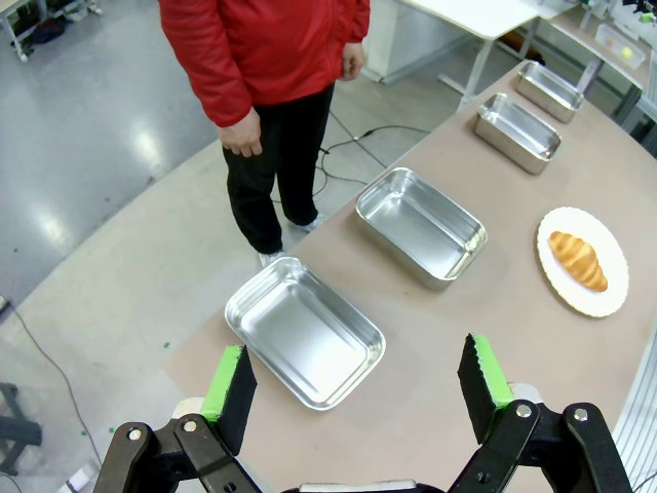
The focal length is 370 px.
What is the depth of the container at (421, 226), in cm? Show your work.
Actual span ≈ 19.0 cm
Opposite edges: (373, 183), (466, 266)
Span in pixels = √((466 − 373)² + (266 − 183)²) = 125 px
Depth = focal length × actual span ÷ span in pixels = 370 × 19.0 ÷ 125 = 56.2 cm
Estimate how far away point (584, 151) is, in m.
0.73
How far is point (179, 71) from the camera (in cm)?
215.7
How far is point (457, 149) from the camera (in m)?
0.68
